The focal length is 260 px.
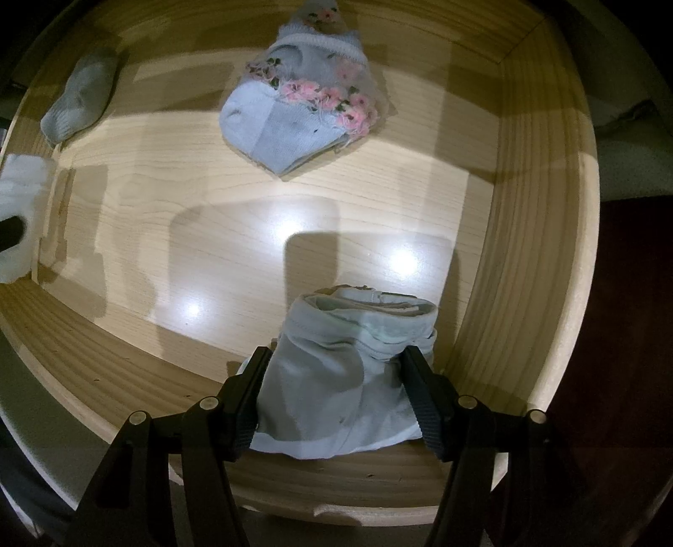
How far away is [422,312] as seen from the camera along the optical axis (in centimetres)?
11.9

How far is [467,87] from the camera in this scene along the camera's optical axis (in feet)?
0.38

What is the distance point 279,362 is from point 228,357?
5.7 centimetres

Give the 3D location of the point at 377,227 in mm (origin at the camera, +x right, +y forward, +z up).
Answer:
(21, 129, 30)

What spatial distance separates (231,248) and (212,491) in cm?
11.3

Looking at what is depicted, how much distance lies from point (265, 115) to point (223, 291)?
92 mm

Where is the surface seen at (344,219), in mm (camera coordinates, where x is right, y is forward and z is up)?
(4, 128, 33)

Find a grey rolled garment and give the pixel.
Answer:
(77,101)

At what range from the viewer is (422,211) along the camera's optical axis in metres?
0.13

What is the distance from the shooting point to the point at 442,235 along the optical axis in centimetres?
13.1

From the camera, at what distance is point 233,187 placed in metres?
0.12

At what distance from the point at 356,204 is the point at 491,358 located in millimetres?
104

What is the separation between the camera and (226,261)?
0.13 metres

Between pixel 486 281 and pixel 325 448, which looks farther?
pixel 486 281

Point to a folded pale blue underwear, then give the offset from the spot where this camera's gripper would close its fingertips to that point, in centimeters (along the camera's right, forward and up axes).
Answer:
(349,370), offset (0.4, -3.0, 0.3)

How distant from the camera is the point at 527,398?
75 millimetres

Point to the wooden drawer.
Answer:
(542,260)

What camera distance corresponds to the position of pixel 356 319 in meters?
0.10

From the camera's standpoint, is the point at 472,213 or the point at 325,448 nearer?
the point at 325,448
